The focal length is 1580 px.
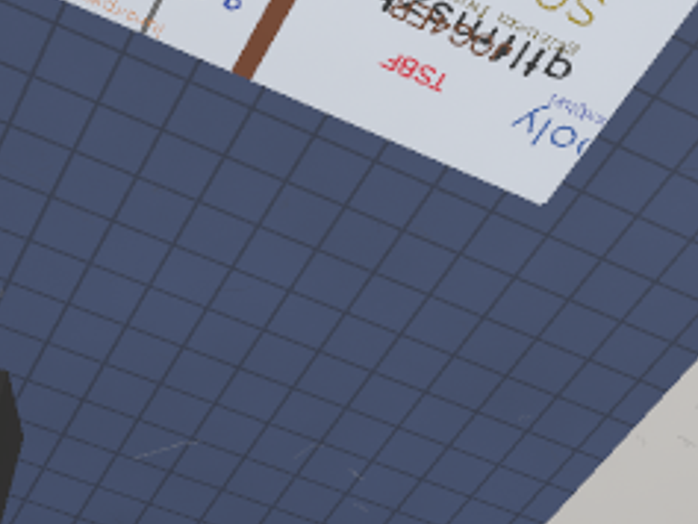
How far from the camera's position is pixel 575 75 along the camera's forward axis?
30.7 centimetres

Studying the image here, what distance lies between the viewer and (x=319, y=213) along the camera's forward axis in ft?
1.160

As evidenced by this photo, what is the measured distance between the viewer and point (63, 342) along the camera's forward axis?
0.385m

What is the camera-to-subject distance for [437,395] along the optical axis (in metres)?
0.391

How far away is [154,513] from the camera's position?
0.426 metres
